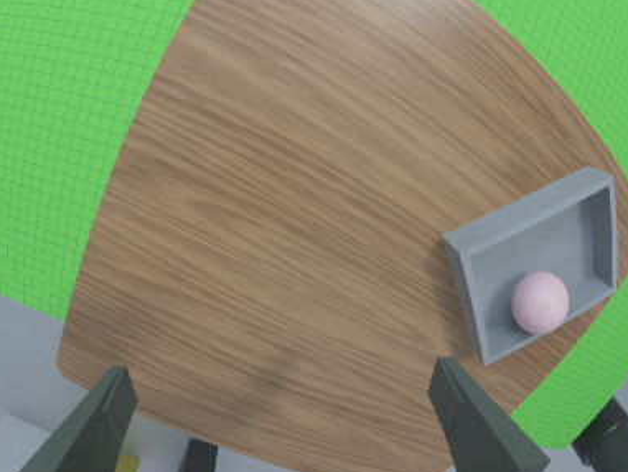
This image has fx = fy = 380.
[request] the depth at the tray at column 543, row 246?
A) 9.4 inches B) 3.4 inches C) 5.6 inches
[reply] A
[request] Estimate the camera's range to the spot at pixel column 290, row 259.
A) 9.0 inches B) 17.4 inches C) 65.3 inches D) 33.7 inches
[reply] A
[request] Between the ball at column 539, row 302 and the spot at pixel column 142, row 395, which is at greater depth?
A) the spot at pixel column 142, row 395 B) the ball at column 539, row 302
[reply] A
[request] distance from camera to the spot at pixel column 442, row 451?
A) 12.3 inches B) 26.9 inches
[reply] A
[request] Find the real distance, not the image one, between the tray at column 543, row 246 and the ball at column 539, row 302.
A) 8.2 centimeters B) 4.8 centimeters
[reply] B
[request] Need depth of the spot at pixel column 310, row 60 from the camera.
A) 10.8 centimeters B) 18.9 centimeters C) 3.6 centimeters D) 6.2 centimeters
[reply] B
